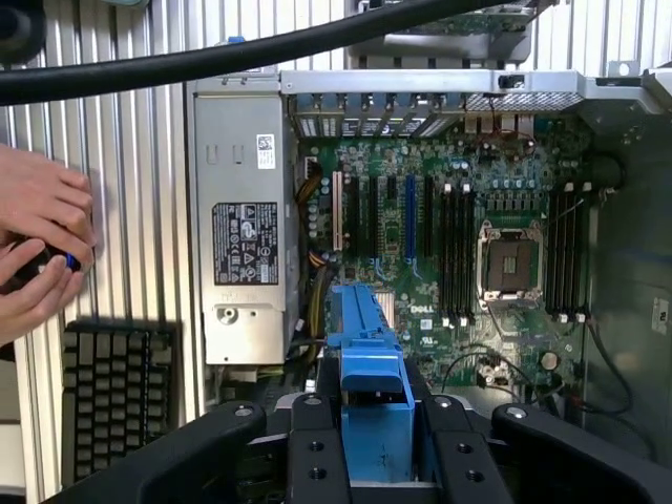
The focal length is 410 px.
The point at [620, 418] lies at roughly 420 millimeters from the camera.
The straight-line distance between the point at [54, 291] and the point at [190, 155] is 270 millimeters.
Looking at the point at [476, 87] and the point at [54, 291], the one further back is the point at [54, 291].
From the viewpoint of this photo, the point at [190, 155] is 310 millimeters away.
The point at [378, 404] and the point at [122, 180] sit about 469 millimeters from each other.
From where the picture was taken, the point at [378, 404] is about 115 millimeters away.
